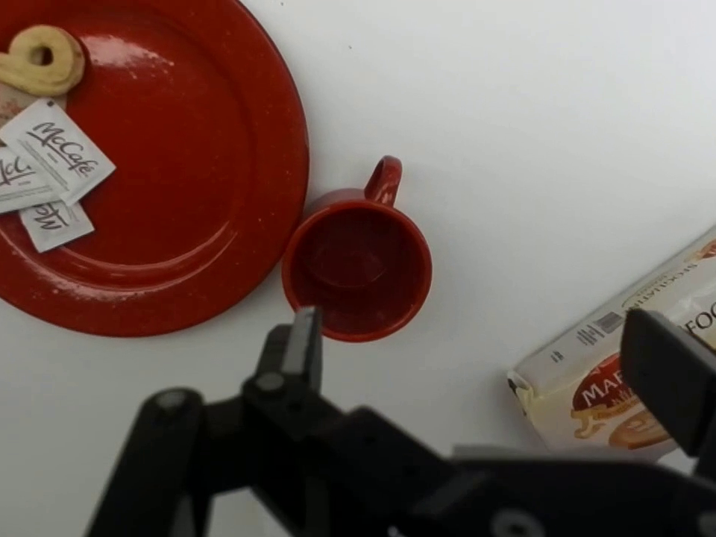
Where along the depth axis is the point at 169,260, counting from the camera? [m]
In this image, the depth of the point at 169,260 is roughly 0.409m.
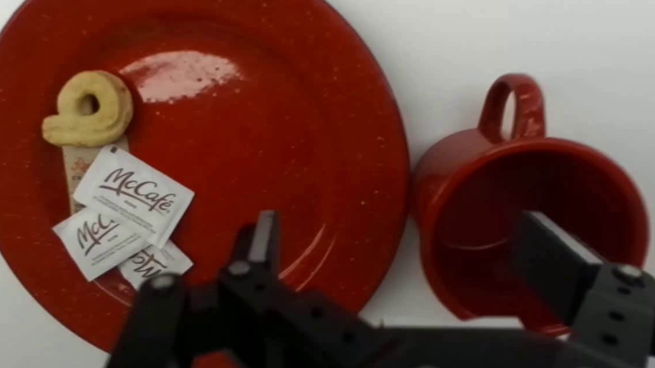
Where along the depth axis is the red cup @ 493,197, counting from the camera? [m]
In this image, the depth of the red cup @ 493,197 is roughly 0.257m.
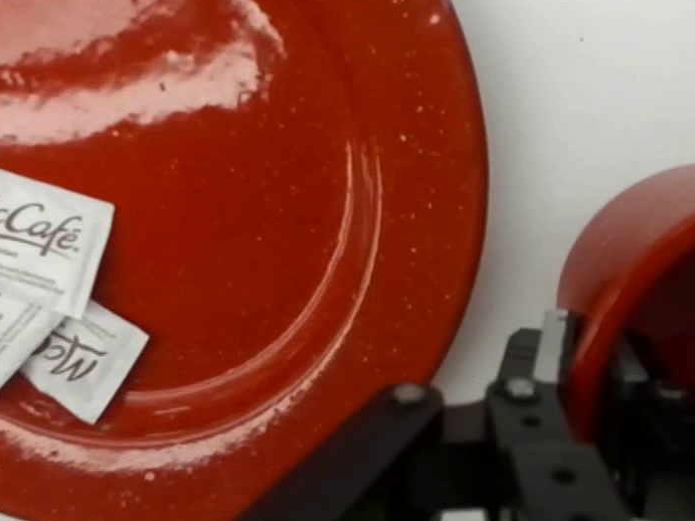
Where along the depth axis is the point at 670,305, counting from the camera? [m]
In this image, the depth of the point at 670,305 is roughly 0.196m.
